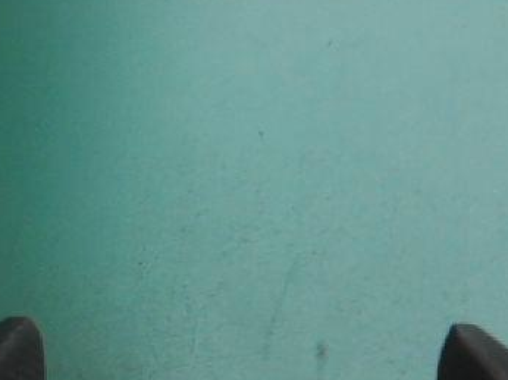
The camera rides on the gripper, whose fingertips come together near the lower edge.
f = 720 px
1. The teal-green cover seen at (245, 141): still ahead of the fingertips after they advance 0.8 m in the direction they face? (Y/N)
N
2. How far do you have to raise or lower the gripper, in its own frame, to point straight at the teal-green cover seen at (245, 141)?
0.070 m down
